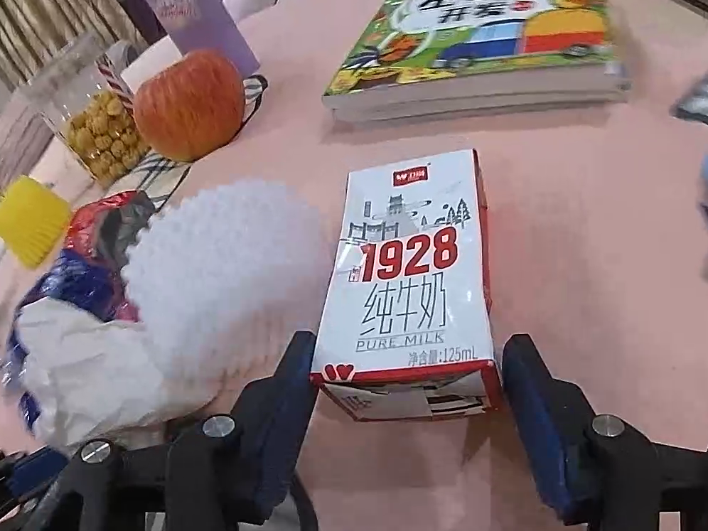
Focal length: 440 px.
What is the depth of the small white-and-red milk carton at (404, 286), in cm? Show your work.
Physical span: about 4.0 cm
Endpoints: (327, 293), (488, 280)
Span in pixels = sqrt((488 - 327)^2 + (293 - 280)^2) = 162 px
Depth = focal length * physical span / span in pixels = 440 * 4.0 / 162 = 10.9 cm
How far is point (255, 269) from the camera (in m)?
0.130
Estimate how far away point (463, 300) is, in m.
0.096
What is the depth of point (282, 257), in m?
0.136
